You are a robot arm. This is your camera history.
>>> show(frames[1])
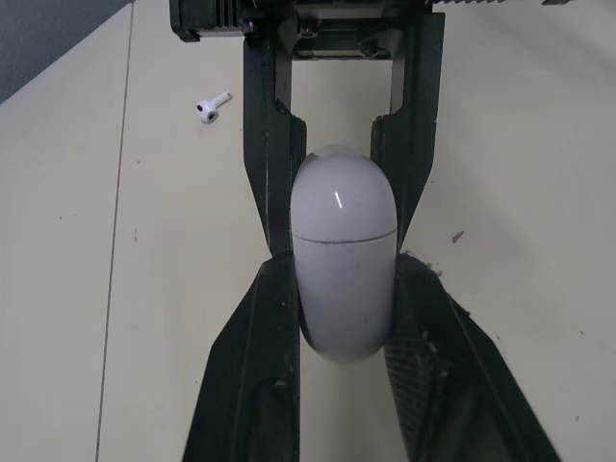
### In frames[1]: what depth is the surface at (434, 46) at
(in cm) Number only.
10

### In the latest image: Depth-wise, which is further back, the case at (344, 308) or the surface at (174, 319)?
surface at (174, 319)

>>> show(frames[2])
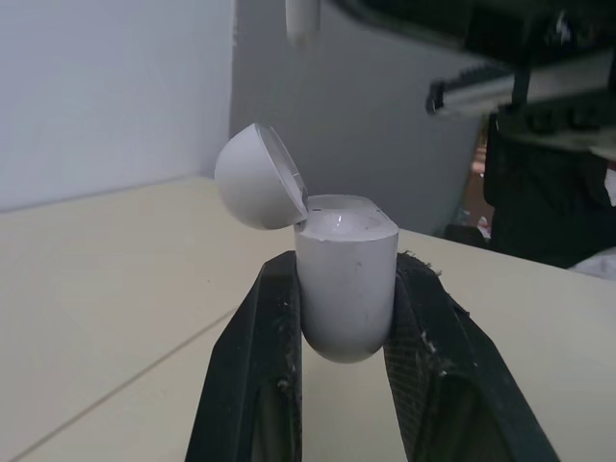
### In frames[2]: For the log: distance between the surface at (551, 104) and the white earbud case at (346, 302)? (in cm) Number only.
7

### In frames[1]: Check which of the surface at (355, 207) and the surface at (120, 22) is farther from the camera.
surface at (120, 22)

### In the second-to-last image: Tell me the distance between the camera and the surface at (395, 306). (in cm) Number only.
8

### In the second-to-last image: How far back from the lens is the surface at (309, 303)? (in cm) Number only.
8

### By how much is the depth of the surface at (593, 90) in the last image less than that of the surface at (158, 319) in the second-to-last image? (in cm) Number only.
14

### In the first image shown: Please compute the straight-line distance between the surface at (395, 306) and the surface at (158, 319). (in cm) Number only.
19

